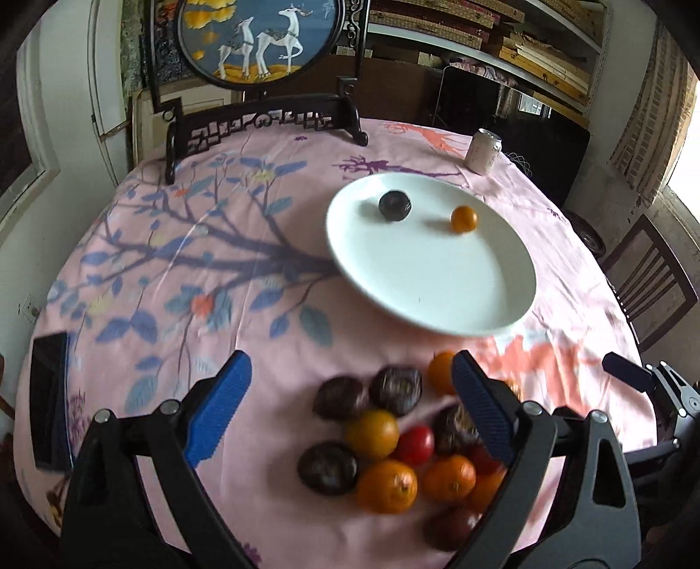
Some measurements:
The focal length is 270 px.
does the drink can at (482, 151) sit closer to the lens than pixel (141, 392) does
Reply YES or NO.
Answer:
NO
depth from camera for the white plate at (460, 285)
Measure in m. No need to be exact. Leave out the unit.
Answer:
0.28
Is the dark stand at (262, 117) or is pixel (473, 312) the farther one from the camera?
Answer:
dark stand at (262, 117)
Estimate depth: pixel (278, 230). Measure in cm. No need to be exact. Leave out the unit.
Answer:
30
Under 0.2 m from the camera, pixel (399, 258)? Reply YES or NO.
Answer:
NO
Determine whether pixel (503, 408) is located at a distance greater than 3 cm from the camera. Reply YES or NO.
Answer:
YES
